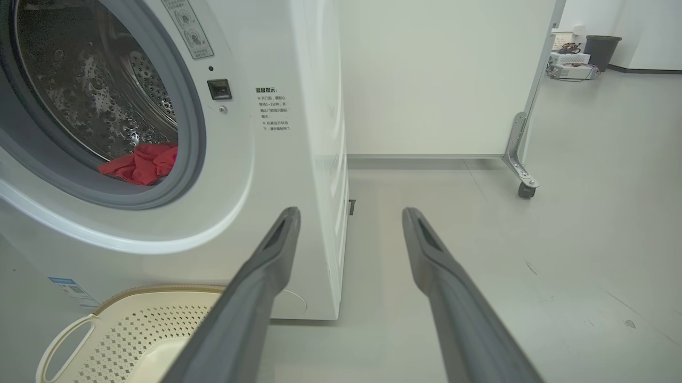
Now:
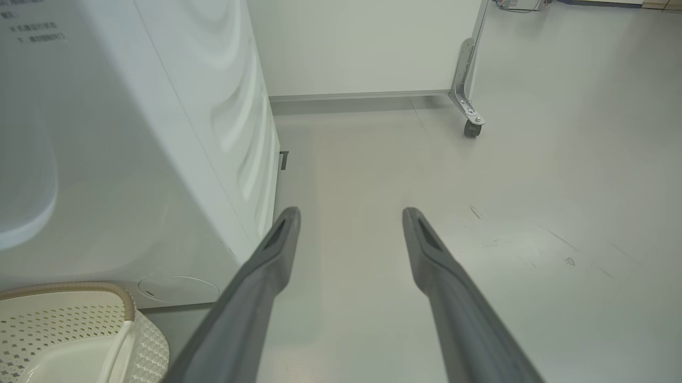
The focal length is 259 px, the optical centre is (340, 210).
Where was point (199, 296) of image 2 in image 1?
[289, 310]
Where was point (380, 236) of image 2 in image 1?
hidden
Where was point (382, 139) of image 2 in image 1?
[439, 194]
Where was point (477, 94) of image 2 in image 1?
[531, 158]
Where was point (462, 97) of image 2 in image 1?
[516, 161]
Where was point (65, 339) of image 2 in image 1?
[175, 335]
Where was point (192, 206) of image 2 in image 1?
[317, 234]
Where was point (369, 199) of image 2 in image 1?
hidden
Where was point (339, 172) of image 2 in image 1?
[400, 220]
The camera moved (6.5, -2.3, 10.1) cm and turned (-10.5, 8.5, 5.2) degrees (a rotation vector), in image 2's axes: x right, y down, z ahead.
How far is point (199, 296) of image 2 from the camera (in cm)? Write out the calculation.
Match in image 1: (289, 310)
Lens distortion: small
With the camera's turn undone = (289, 310) rotated by (10.5, -8.5, -5.2) degrees = (259, 267)
Shift in x = 259 - 199 = 60 px
Pixels from centre = 259 - 340 = -81 px
Depth = (focal length * move right - pixels from centre * move ahead) / shift = (259 * 6.5 - (-81) * 10.1) / 60 = (1683.5 - (-818.1)) / 60 = 2501.6 / 60 = 41.7 cm
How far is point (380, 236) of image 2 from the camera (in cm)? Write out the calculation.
Match in image 1: hidden, so can't triangulate
Estimated depth ≈ 56.3 cm
